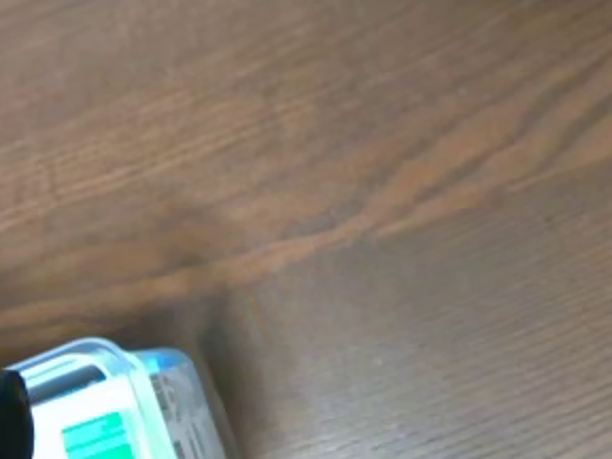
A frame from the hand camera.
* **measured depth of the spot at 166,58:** 41 cm
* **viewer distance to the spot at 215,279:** 39 cm
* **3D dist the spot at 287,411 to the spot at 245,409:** 2 cm
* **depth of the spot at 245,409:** 38 cm
